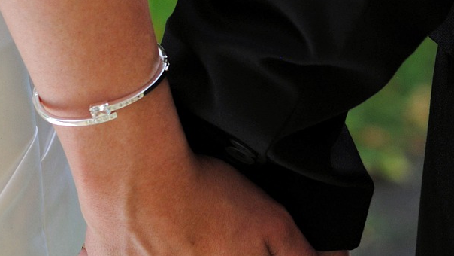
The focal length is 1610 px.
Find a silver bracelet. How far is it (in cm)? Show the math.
Pixel: (108, 107)
Endpoints: (48, 122), (167, 71)
Size in pixels = √((167 - 48)² + (122 - 71)²) = 129 px
Actual size ≈ 6.1 cm
Depth = focal length · actual size / size in pixels = 1610 · 6.1 / 129 = 76.1 cm
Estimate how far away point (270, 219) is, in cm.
79.7
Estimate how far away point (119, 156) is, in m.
0.77
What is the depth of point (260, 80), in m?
0.75
